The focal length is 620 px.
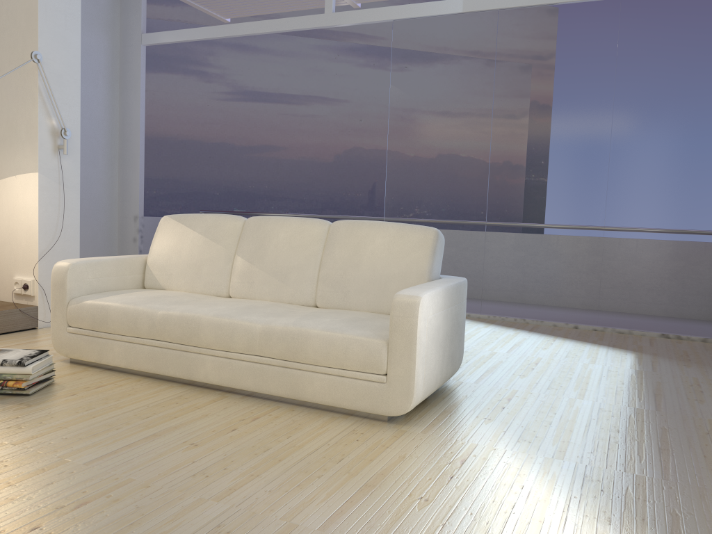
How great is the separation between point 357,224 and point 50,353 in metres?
1.97

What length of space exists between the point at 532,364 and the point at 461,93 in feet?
9.20

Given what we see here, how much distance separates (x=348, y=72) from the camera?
11.2m

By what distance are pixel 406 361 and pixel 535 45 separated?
382cm

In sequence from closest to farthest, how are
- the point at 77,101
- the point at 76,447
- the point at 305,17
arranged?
the point at 76,447 < the point at 77,101 < the point at 305,17

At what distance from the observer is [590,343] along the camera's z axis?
4650 mm

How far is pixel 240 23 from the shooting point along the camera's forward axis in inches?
256

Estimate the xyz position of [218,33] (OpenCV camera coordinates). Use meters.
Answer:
(-1.48, -2.52, 6.63)

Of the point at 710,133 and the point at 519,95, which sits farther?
the point at 519,95

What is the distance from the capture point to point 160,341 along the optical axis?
124 inches

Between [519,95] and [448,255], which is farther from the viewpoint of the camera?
[448,255]

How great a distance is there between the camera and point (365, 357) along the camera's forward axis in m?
2.64

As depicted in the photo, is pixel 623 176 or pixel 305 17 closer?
pixel 623 176

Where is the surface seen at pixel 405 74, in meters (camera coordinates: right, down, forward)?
(0.46, -1.81, 5.82)

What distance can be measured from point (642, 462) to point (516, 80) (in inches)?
154

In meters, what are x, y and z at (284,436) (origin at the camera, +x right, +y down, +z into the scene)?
(-0.28, 0.67, 2.43)

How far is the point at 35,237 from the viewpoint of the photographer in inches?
168

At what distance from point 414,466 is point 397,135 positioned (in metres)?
4.18

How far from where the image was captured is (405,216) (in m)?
5.89

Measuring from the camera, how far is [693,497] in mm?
2029

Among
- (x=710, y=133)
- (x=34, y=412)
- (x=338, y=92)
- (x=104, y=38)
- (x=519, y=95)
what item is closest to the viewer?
(x=34, y=412)

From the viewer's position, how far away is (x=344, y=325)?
9.21 ft

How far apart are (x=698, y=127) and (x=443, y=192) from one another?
211 cm
